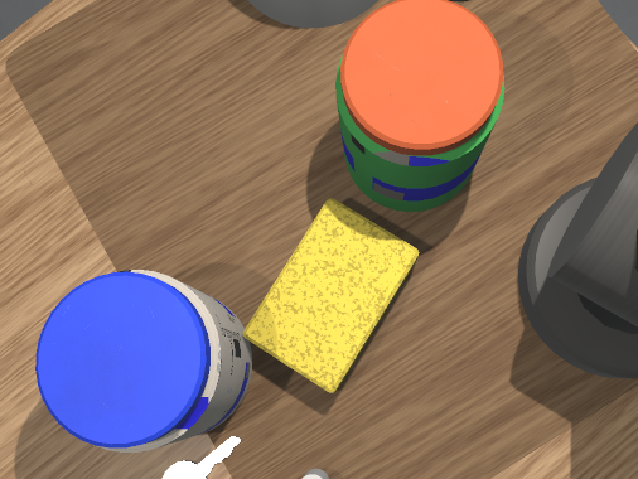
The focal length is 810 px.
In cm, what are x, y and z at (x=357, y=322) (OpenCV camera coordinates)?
(2.1, 4.6, 45.2)

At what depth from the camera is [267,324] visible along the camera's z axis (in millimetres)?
455

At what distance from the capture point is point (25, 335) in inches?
19.66

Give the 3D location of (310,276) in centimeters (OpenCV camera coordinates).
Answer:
(-0.5, 2.1, 45.8)

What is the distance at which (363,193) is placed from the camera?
1.618 feet

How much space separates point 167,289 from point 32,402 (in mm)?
178

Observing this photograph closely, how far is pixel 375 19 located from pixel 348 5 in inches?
5.07

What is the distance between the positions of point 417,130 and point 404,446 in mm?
199

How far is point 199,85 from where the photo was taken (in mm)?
519

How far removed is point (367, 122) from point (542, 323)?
0.531 ft

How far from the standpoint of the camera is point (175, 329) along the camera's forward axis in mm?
366

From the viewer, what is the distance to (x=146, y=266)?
50.1 centimetres

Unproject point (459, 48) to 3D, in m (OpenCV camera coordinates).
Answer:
(0.064, -0.088, 0.372)

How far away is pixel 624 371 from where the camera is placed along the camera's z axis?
43.9 cm

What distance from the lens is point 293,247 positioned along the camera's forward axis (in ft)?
1.630

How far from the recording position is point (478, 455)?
46.9cm

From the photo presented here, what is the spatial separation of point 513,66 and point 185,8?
21.4 centimetres

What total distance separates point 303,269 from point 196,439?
0.121m
